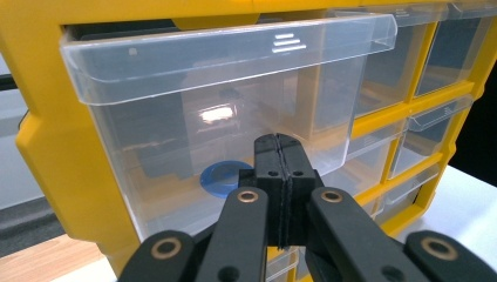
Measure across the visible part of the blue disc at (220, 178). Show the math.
Real size ≈ 2.3 cm
Endpoints: (208, 192), (238, 161)
Apparent size = √((238 - 208)² + (192 - 161)²) = 43 px
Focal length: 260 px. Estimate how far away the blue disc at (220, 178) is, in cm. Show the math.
Depth = focal length · real size / apparent size = 260 · 2.3 / 43 = 13.9 cm
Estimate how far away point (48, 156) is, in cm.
9.0
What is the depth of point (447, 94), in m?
0.264
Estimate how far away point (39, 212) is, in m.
1.276
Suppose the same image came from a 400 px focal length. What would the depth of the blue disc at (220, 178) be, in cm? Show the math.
Depth = focal length · real size / apparent size = 400 · 2.3 / 43 = 21.4 cm
